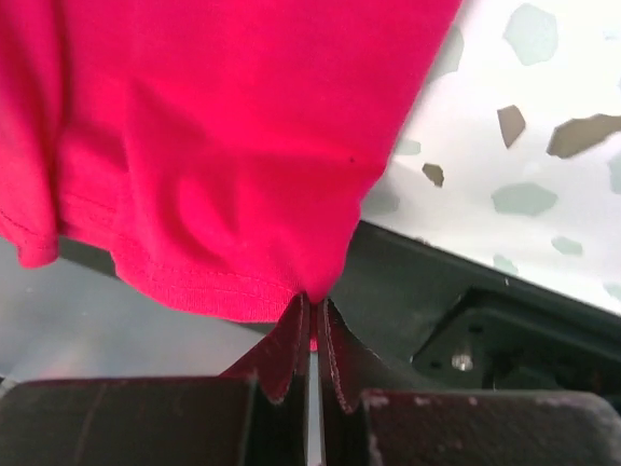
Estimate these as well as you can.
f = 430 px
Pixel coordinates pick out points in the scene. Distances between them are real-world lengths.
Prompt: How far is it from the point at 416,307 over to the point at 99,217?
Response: 14.8 centimeters

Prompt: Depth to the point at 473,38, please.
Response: 11.1 centimeters

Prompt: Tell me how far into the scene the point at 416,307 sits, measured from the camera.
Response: 19.8 centimeters

